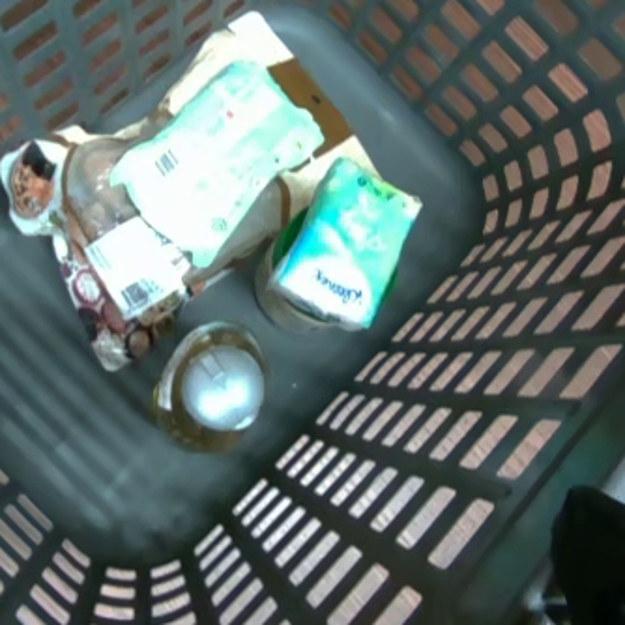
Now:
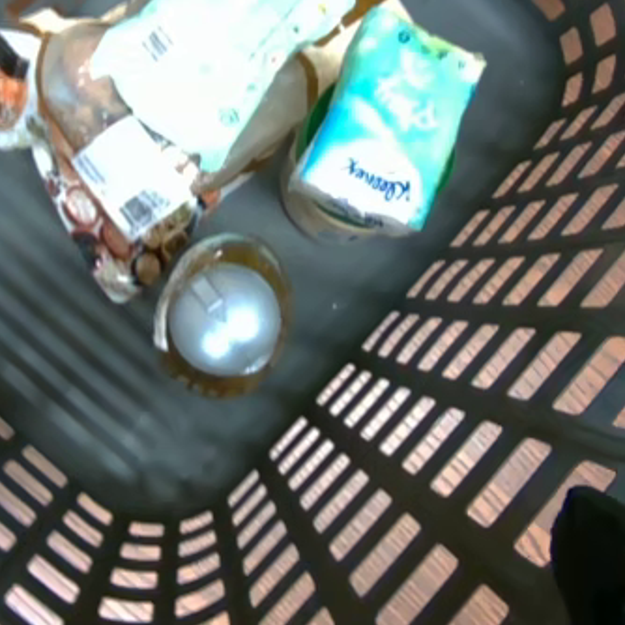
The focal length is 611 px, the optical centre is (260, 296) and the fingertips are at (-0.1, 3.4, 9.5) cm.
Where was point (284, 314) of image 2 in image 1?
[265, 386]
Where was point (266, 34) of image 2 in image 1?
[253, 162]
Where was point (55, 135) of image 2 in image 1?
[72, 227]
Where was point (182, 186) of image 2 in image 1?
[175, 276]
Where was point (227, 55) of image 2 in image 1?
[221, 176]
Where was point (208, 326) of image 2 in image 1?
[211, 391]
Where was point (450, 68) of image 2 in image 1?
[395, 206]
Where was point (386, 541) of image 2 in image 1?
[334, 568]
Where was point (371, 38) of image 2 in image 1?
[338, 179]
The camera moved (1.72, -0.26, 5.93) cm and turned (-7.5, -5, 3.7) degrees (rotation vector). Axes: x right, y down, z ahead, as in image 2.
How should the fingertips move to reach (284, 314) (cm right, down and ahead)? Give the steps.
Match in image 1: (265, 386)
Lens distortion: small
Without the rotation = (265, 386) rotated by (7.5, 5, -3.7) degrees = (321, 303)
Disparity in x = 321 - 284 = 37 px
Pixels from centre = 321 - 260 = 61 px
Depth = (focal length · move right - pixels from centre · move ahead) / disparity = (611 · 1.72 - 61 · 5.93) / 37 = (1050.92 - 361.73) / 37 = 689.19 / 37 = 18.6 cm
Right of the camera = (x - centre x) · depth / focal length = (284 - 260) · 18.6 / 611 = 0.7 cm
Down from the camera = (y - centre y) · depth / focal length = (314 - 296) · 18.6 / 611 = 0.5 cm
Offset = (right, down, depth) - fingertips = (0.7, 0.5, 18.6) - (-0.1, 3.4, 9.5) = (0.8, -2.9, 9.1) cm
Between the fingers? no
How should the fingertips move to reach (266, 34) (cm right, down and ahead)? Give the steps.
Match in image 1: (253, 162)
Lens distortion: small
Without the rotation = (253, 162) rotated by (7.5, 5, -3.7) degrees = (296, 74)
Disparity in y = 74 - 34 = 40 px
Pixels from centre = 74 - 296 = -222 px
Depth = (focal length · move down - pixels from centre · move ahead) / disparity = (611 · (-0.26) - (-222) · 5.93) / 40 = (-158.86 - (-1316.46)) / 40 = 1157.6 / 40 = 28.9 cm
Right of the camera = (x - centre x) · depth / focal length = (266 - 260) · 28.9 / 611 = 0.3 cm
Down from the camera = (y - centre y) · depth / focal length = (34 - 296) · 28.9 / 611 = -12.4 cm
Offset = (right, down, depth) - fingertips = (0.3, -12.4, 28.9) - (-0.1, 3.4, 9.5) = (0.4, -15.8, 19.4) cm
Between the fingers? no
